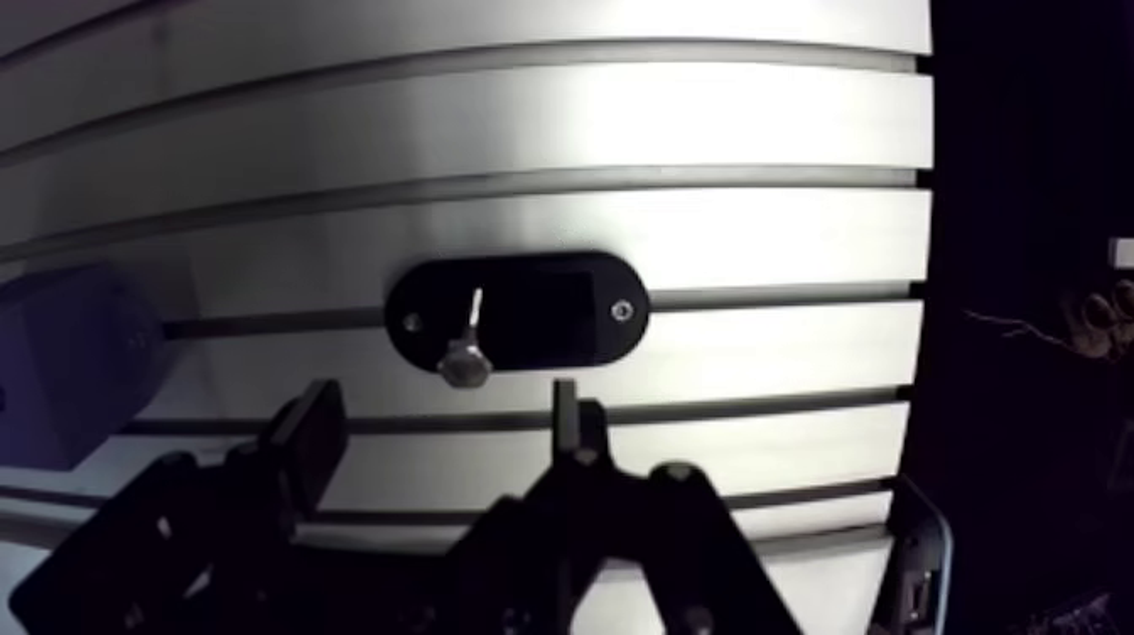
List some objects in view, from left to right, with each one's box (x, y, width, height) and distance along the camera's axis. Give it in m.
1. black oval plate: [385, 252, 265, 120]; 0.242 m
2. silver metal key: [437, 287, 56, 101]; 0.210 m

